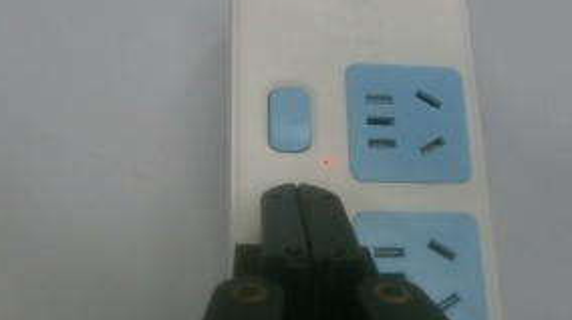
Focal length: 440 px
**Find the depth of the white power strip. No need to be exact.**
I'd estimate 12 cm.

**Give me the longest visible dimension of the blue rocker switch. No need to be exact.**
Probably 2 cm.

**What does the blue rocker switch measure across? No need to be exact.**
It's about 1 cm across.

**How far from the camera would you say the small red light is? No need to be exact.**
12 cm.

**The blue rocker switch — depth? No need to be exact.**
It's about 12 cm away.

